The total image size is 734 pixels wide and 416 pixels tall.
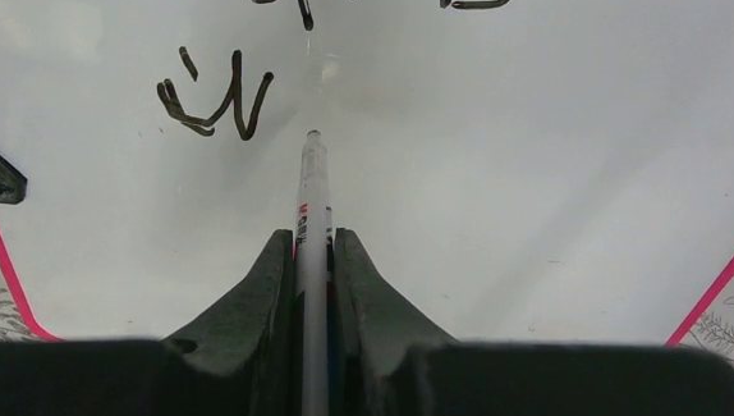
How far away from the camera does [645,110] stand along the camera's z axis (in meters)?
0.215

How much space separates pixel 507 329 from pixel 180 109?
201mm

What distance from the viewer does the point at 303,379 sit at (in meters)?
0.096

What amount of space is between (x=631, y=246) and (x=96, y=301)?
257 millimetres

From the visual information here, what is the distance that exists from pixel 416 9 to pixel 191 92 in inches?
3.33

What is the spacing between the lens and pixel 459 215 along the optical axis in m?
0.244

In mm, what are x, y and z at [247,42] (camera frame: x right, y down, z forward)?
(-41, -56, 183)

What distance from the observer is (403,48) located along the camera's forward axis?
0.623ft

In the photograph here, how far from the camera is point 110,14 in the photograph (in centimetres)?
17.3

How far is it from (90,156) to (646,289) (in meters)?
0.265

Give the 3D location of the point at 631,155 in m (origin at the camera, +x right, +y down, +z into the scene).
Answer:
(0.104, -0.021, 0.229)

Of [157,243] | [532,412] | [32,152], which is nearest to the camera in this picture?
[532,412]

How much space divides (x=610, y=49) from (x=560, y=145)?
0.135 feet

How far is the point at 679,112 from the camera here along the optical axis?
21.7 cm

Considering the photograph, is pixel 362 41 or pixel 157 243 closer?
pixel 362 41

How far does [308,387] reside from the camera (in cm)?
9.4

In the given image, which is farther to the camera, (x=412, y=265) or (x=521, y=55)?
(x=412, y=265)

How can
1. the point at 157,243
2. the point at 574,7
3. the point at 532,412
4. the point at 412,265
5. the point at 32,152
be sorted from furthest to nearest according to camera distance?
the point at 412,265 > the point at 157,243 > the point at 32,152 > the point at 574,7 > the point at 532,412

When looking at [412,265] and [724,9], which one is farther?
[412,265]

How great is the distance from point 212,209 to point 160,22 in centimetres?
8.4

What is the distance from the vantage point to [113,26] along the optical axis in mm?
175

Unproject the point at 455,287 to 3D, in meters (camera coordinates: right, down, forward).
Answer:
(0.042, 0.038, 0.275)

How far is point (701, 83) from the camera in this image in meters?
0.210
